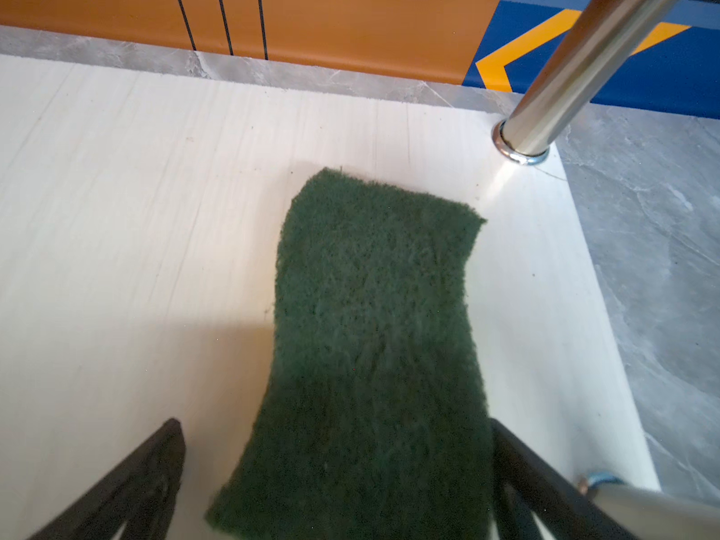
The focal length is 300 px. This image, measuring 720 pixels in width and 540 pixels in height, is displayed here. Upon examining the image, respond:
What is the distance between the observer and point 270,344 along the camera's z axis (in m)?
0.11

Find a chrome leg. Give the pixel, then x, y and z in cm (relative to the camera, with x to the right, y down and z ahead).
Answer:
[566,84], at (8.8, -7.5, 13.8)

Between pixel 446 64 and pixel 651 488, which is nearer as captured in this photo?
pixel 651 488

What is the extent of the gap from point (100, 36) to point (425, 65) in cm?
31.9

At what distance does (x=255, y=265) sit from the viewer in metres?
0.12

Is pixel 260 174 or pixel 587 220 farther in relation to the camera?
pixel 587 220

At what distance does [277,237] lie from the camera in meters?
0.13

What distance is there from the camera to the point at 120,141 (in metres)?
0.14

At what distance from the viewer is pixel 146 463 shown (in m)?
0.07

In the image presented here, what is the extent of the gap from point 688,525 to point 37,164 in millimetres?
253

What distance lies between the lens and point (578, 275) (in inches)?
5.66

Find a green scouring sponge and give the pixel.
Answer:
(378, 304)

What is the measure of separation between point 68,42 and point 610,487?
0.45 metres

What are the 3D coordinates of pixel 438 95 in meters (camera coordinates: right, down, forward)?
(0.070, -0.149, 0.281)

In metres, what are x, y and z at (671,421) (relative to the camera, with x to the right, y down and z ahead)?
(0.178, 0.082, 0.194)

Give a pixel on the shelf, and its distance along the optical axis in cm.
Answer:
(74, 210), 11.9 cm

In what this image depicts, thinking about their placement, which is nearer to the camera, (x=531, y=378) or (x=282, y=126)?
(x=531, y=378)

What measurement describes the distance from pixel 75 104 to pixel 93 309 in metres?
0.11

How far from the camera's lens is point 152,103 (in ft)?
0.49

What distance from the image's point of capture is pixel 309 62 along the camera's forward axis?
29.8 cm
